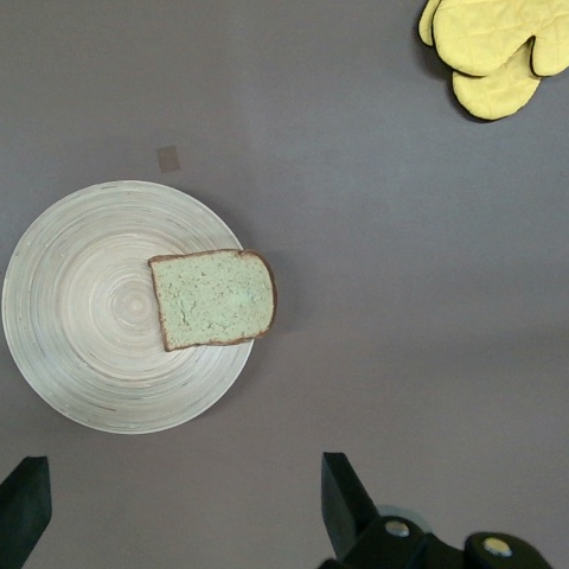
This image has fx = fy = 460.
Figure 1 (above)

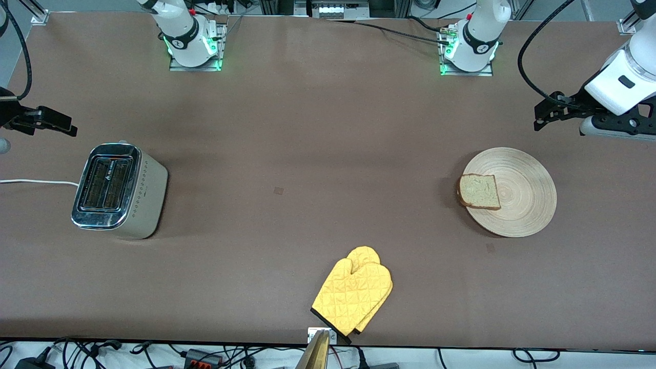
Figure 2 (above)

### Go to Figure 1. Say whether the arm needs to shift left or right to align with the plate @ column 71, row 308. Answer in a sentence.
Relative to the gripper, the plate @ column 71, row 308 is on the left.

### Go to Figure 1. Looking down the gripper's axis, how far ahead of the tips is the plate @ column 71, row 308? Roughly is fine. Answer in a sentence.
The remaining forward travel before the fingers are even with the plate @ column 71, row 308 is 41 centimeters.

